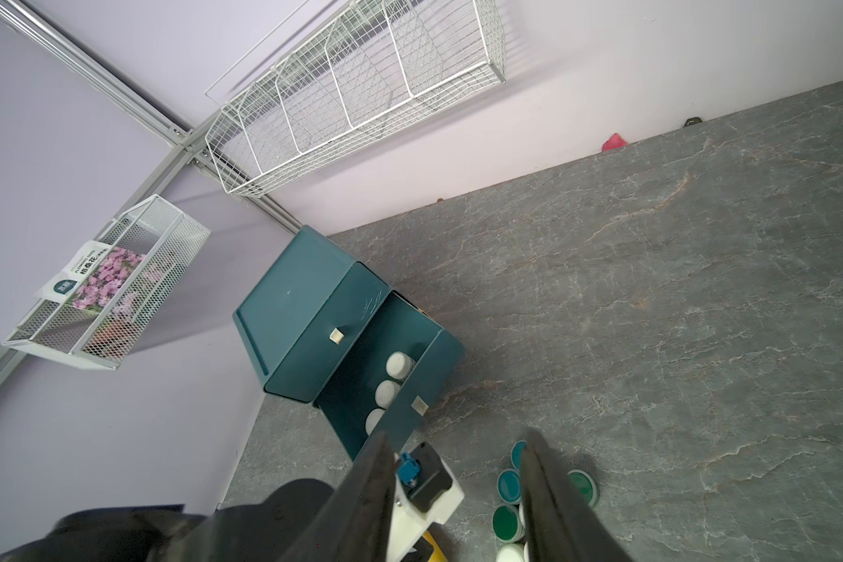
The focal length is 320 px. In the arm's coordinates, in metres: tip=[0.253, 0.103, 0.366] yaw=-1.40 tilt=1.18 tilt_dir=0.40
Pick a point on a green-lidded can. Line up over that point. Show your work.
Green-lidded can: at (506, 521)
Going straight down, the gripper lands at: (610, 512)
Error right in the image ≈ -0.110 m
Error up in the image ≈ -0.007 m
Image right, in the arm's axes = (cos(yaw), sin(yaw)) = (cos(-1.40), sin(-1.40)) = (0.170, -0.985)
Image up, in the arm's axes = (-sin(yaw), cos(yaw)) = (0.985, 0.170)
Move = error right * image right + error up * image up = -0.110 * (0.170, -0.985) + (-0.007) * (0.985, 0.170) = (-0.026, 0.107) m
Target = tip + move = (0.253, 0.103) + (-0.026, 0.107) = (0.227, 0.210) m
Distance to move = sqrt((-0.026)^2 + 0.107^2) = 0.110 m
Already lined up (within 0.02 m)? 0.110 >= 0.02, so no
